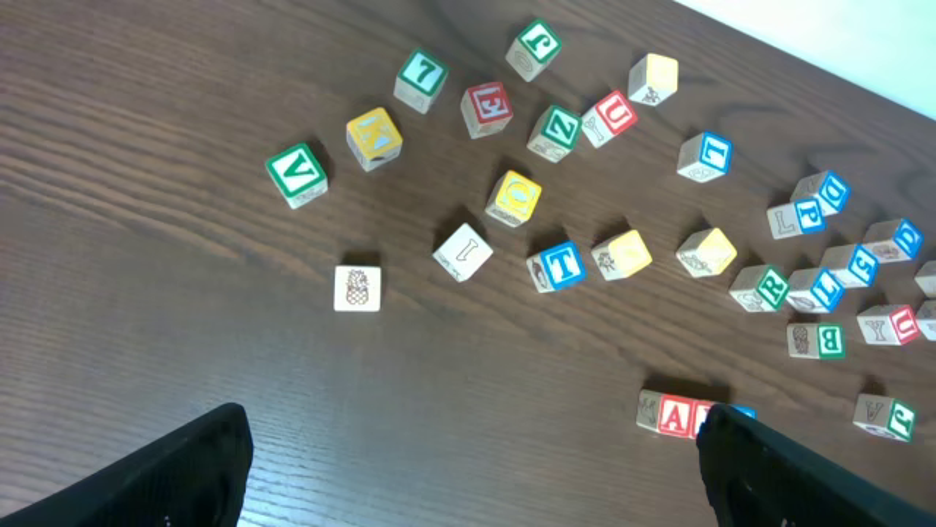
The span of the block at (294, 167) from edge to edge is 1.2 inches.
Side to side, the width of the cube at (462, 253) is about 1.3 inches.
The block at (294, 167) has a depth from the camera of 12.7 inches.
